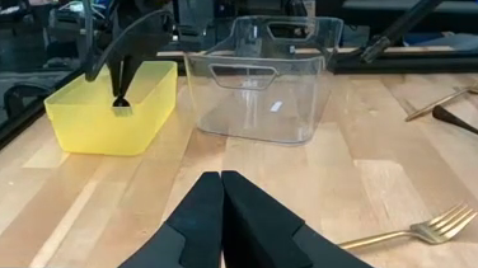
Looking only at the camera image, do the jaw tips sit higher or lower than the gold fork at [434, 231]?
Higher
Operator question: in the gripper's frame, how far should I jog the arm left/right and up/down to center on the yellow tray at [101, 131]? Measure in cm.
10.2 centimetres to the left, 12.5 centimetres down
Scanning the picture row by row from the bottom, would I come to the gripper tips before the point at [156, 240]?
No
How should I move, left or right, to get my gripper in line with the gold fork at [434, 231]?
Right
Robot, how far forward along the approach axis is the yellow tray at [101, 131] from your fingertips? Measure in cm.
34.9 centimetres
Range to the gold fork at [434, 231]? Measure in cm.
33.3 centimetres
